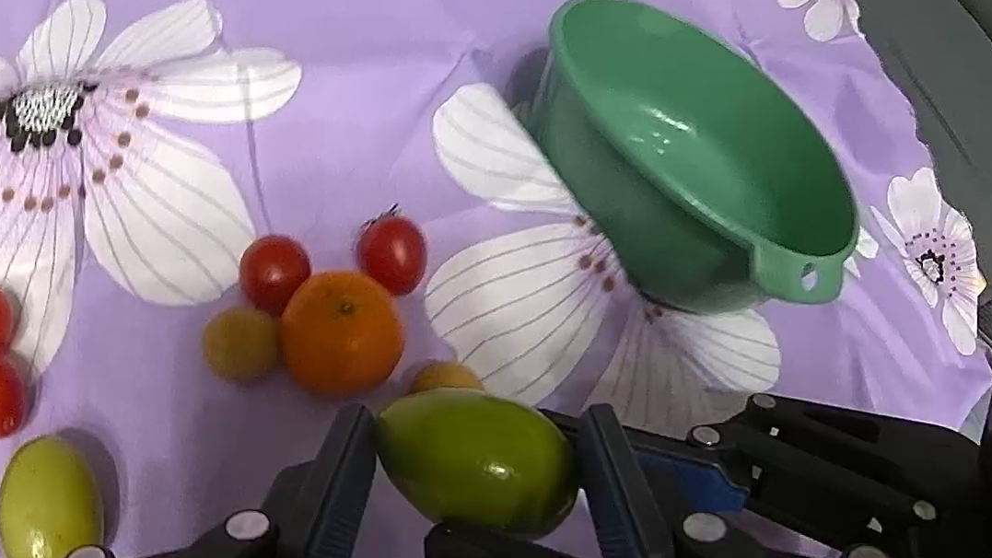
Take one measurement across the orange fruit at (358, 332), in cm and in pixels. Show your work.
Actual span ≈ 4.0 cm
Opposite edges: (280, 336), (403, 331)
Apparent span = √((403 - 280)² + (336 - 331)²) = 123 px
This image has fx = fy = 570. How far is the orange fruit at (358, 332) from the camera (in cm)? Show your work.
Depth = focal length · actual span / apparent span = 570 · 4.0 / 123 = 18.5 cm
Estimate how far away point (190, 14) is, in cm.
26.7
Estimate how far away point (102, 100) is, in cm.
18.7
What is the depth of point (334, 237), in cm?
23.0
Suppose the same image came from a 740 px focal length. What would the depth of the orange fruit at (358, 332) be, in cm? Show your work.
Depth = focal length · actual span / apparent span = 740 · 4.0 / 123 = 24.1 cm
